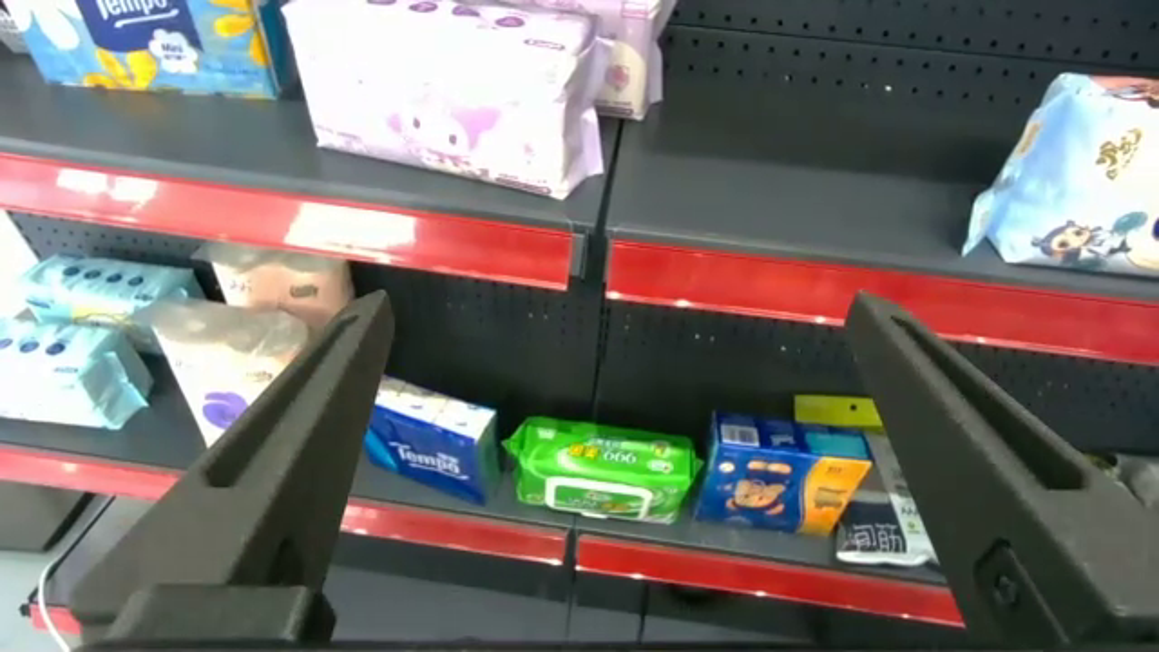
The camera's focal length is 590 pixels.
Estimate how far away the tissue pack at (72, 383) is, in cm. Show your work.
True span ~ 11.6 cm
Opposite edges: (69, 423), (78, 325)
Span in pixels = sqrt((78 - 69)**2 + (423 - 325)**2) = 98 px
Distance from the camera = focal length * true span / span in pixels = 590 * 11.6 / 98 = 69.8 cm
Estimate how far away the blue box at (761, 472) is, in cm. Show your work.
True span ~ 15.7 cm
Opposite edges: (707, 465), (856, 485)
Span in pixels = sqrt((856 - 707)**2 + (485 - 465)**2) = 150 px
Distance from the camera = focal length * true span / span in pixels = 590 * 15.7 / 150 = 61.8 cm
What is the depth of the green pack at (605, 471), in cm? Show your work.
True span ~ 18.1 cm
Opposite edges: (516, 459), (690, 484)
Span in pixels = sqrt((690 - 516)**2 + (484 - 459)**2) = 176 px
Distance from the camera = focal length * true span / span in pixels = 590 * 18.1 / 176 = 60.7 cm
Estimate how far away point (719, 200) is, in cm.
42.0
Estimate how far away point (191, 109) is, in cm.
46.8
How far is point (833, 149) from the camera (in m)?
0.498
